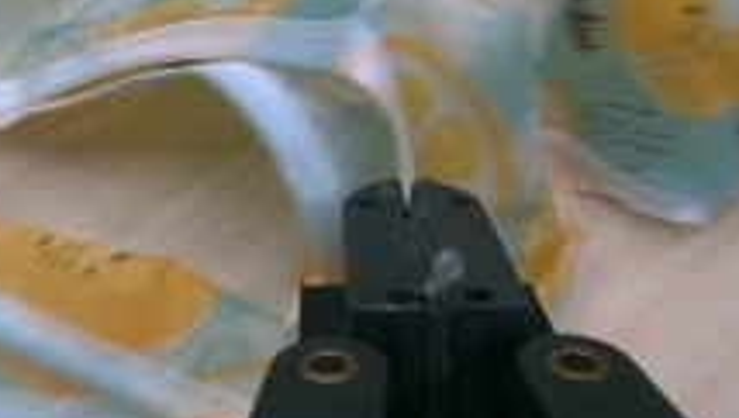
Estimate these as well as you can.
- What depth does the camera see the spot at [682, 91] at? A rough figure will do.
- 132 mm
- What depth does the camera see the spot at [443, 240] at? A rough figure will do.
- 93 mm
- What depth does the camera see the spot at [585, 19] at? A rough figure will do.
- 128 mm
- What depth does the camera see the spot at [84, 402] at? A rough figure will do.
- 116 mm
